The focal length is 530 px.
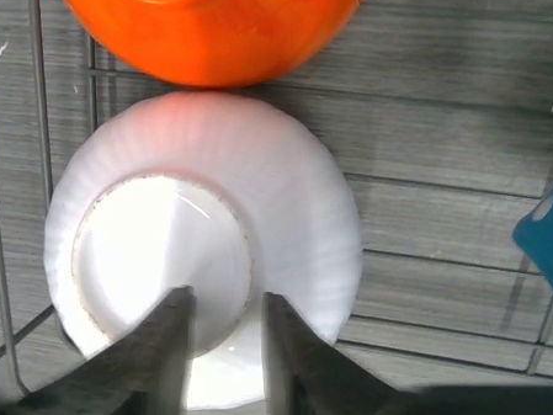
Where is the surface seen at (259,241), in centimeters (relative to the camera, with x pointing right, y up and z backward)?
(-0.5, -0.9, -14.4)

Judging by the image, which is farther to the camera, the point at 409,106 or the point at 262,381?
the point at 409,106

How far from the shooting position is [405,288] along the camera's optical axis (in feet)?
0.80

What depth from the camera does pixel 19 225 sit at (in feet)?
0.86

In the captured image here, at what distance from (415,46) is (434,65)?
0.01 meters

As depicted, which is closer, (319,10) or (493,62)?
(319,10)

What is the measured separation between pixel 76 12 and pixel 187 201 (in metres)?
0.07

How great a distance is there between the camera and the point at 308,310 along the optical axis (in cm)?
15.1

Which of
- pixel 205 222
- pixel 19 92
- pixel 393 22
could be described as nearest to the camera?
pixel 205 222

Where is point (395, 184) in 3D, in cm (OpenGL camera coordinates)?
(5.0, 0.9, -22.9)

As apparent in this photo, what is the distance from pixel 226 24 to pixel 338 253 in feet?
0.24

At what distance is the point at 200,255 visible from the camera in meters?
0.14

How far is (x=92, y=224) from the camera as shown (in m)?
0.14

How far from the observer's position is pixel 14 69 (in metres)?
0.23

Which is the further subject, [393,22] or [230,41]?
[393,22]

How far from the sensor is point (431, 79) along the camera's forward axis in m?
0.21

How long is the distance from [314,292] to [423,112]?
0.333 feet

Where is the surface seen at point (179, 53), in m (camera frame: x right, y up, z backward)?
(-0.029, 0.045, -0.159)

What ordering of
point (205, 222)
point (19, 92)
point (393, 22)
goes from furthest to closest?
point (19, 92)
point (393, 22)
point (205, 222)

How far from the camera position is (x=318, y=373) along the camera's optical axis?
0.09m

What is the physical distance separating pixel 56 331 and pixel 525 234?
240mm

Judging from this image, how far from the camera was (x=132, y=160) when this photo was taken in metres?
0.16
